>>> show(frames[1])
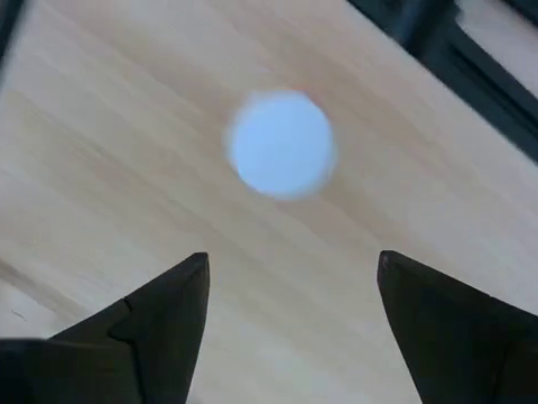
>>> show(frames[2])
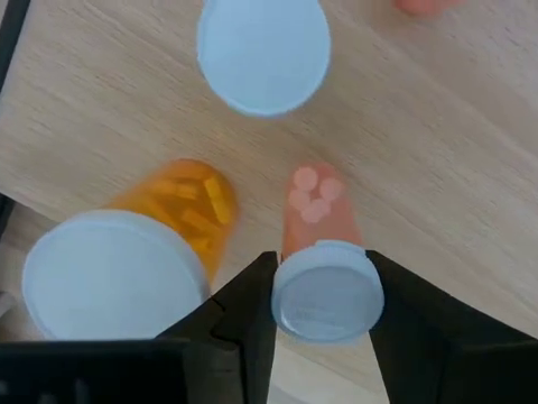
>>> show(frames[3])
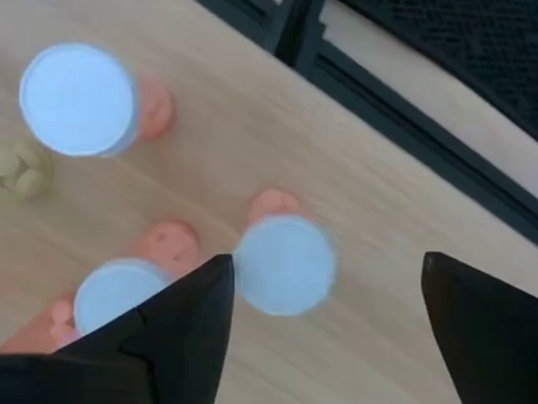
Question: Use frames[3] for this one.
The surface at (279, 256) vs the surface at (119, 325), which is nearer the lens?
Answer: The surface at (119, 325) is closer.

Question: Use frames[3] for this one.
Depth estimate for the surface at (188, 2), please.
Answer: Close to 15.4 cm.

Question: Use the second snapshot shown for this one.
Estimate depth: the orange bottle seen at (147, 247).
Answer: Looks like 8.5 cm.

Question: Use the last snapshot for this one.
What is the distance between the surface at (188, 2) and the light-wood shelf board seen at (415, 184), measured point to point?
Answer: Looks like 11.3 cm.

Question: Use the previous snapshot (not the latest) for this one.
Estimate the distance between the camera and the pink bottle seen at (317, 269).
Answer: 8.1 cm, roughly.

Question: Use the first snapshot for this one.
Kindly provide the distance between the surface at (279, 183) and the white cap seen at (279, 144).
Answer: Somewhere around 1.0 cm.

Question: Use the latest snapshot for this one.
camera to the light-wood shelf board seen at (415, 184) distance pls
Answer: It's roughly 17.0 cm from the lens.

